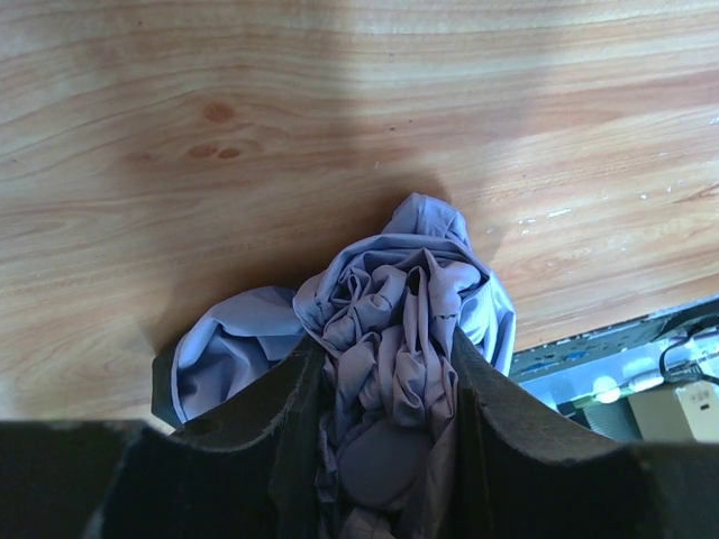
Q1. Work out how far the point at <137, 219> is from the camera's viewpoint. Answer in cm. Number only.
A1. 11.4

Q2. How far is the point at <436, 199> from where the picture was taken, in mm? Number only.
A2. 134

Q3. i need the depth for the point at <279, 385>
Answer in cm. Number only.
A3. 9.5

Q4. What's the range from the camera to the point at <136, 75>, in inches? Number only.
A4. 3.2

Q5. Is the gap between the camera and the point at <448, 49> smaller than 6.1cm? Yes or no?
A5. No.

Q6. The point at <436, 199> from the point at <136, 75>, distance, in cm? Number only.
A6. 7.9

